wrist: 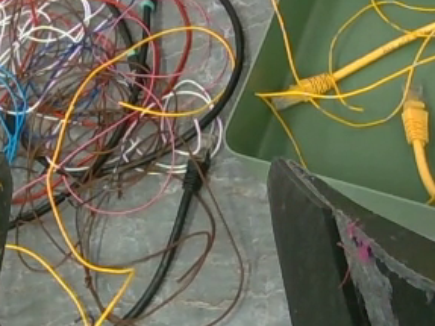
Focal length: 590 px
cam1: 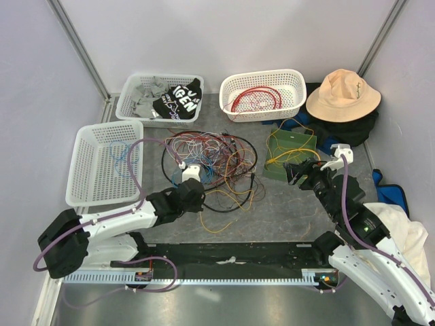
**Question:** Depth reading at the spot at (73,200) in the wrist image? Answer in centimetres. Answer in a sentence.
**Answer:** From the lens, the spot at (73,200) in the wrist image is about 45.3 cm away.

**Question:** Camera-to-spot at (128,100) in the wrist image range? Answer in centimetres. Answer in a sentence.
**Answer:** The camera sees the spot at (128,100) in the wrist image at a depth of 46.5 cm.

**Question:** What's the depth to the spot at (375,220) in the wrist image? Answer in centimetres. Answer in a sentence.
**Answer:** The camera is separated from the spot at (375,220) in the wrist image by 10.6 cm.

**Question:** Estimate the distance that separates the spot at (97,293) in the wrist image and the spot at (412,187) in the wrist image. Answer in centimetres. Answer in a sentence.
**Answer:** Measured point to point, the spot at (97,293) in the wrist image and the spot at (412,187) in the wrist image are 22.3 cm apart.

